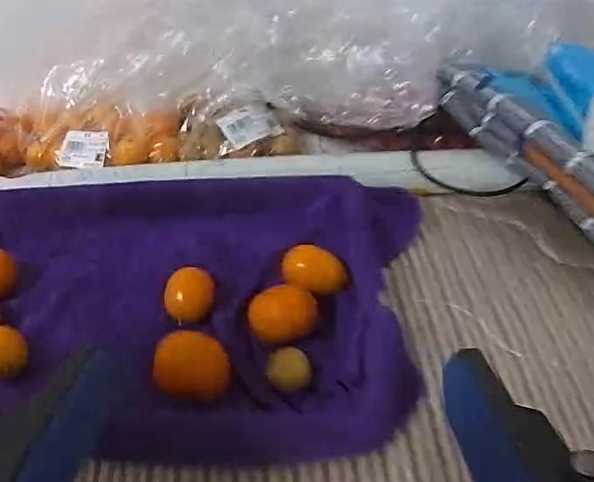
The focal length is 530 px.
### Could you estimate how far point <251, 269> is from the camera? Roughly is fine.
From the viewpoint of this photo, point <251, 269> is 37 cm away.

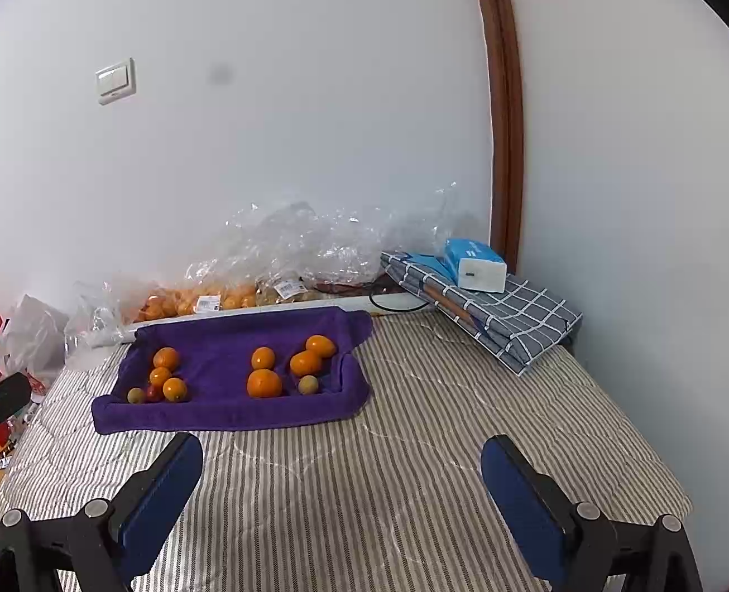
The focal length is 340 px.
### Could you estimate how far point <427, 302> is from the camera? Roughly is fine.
From the viewpoint of this photo, point <427, 302> is 56 cm away.

